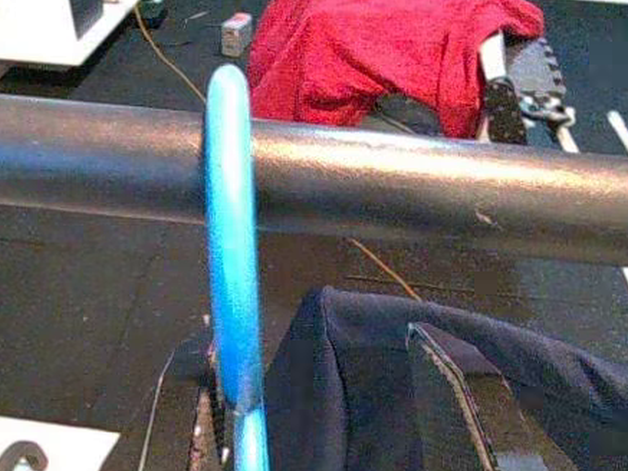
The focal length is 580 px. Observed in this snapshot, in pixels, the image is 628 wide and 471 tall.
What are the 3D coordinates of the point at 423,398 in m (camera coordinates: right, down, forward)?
(0.019, 0.028, 0.100)

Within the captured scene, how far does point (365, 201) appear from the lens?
3.84 inches

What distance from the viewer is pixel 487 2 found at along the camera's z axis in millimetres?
1280

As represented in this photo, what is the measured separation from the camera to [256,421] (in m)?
0.09

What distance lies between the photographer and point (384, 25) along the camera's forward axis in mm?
1265

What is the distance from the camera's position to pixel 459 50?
122.6 centimetres

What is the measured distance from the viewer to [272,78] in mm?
1305

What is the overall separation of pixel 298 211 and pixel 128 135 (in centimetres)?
3.1

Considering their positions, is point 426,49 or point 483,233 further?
point 426,49

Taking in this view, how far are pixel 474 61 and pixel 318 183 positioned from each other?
121.6cm

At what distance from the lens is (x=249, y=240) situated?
0.09 metres

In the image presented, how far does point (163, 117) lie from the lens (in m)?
0.10

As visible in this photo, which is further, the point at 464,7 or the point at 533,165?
the point at 464,7

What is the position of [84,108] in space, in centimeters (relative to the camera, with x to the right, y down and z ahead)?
(-4.0, -2.2, 9.9)

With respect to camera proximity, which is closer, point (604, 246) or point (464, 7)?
point (604, 246)

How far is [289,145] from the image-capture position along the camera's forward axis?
0.10 metres

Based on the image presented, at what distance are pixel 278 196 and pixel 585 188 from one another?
0.05m

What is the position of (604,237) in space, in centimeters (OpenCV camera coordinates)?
(4.9, 0.0, 10.2)

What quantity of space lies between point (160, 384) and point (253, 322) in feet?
0.06

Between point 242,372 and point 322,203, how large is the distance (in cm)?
3.1
